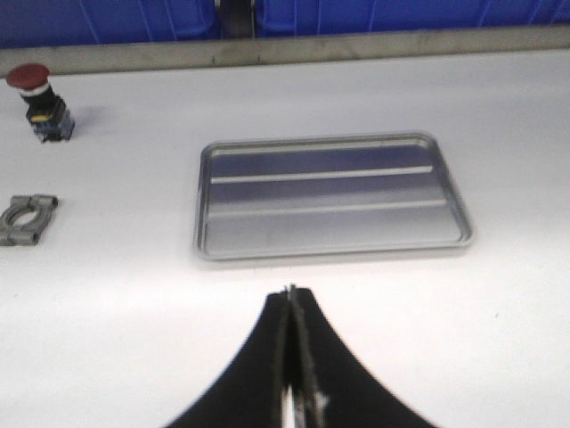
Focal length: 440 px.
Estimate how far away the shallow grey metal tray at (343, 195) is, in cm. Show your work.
True span ≈ 23.5 cm
Opposite edges: (198, 202), (455, 189)
Span in the image = √((455 − 198)² + (202 − 189)²) = 257 px
Distance from the camera = focal length × true span / span in the image = 440 × 23.5 / 257 = 40.2 cm
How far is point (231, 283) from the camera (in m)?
0.351
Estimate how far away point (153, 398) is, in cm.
29.4
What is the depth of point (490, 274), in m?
0.352
